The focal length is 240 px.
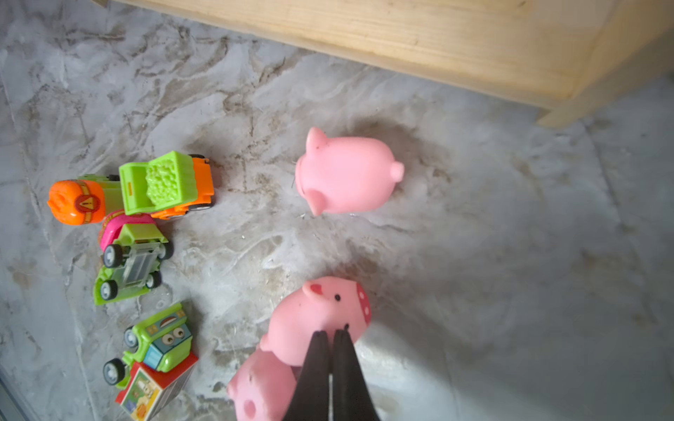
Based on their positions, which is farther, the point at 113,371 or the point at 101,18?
the point at 101,18

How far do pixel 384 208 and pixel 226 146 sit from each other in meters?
0.101

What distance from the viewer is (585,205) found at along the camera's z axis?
8.8 cm

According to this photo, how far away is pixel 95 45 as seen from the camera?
0.185 m

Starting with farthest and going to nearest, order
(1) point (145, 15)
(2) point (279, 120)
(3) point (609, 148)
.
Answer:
(1) point (145, 15) → (2) point (279, 120) → (3) point (609, 148)

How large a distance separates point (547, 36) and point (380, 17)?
54mm

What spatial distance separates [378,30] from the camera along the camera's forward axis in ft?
0.295

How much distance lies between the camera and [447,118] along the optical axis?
0.103 m

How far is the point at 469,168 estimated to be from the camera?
3.96 inches

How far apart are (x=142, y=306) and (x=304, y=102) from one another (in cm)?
17.6

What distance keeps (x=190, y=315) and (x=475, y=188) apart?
179mm

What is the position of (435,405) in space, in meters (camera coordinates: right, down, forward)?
(0.047, 0.082, 0.106)

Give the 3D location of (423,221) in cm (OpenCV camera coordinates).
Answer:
(4.1, 0.5, 10.7)

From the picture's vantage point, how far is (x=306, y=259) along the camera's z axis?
0.126 m

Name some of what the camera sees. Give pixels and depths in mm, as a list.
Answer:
- toy cars (127, 262): 139 mm

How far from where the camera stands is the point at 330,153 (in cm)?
9.4

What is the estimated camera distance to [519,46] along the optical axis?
75 millimetres

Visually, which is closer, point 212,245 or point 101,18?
point 212,245
